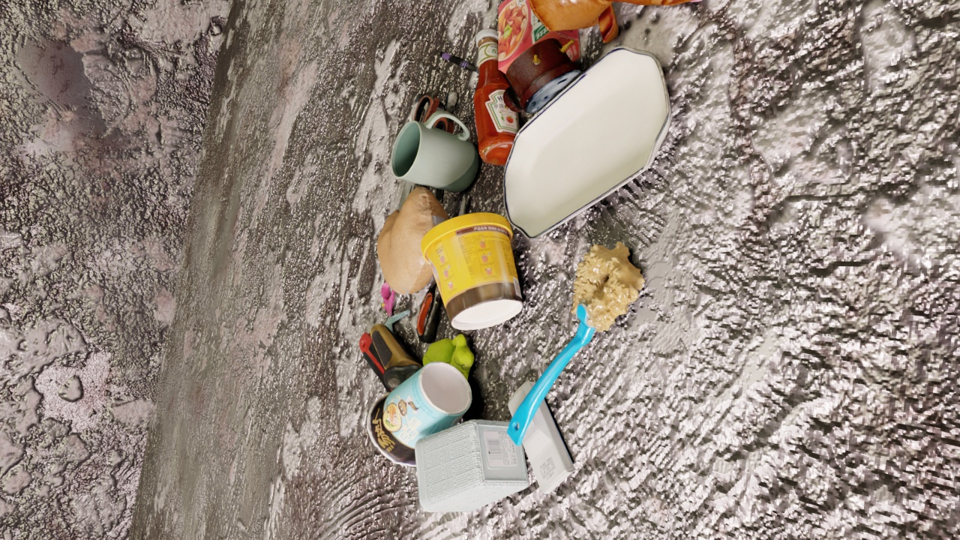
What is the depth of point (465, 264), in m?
0.81
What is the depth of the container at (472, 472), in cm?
82.3
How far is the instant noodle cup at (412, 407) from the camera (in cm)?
90.5
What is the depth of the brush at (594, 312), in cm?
74.5
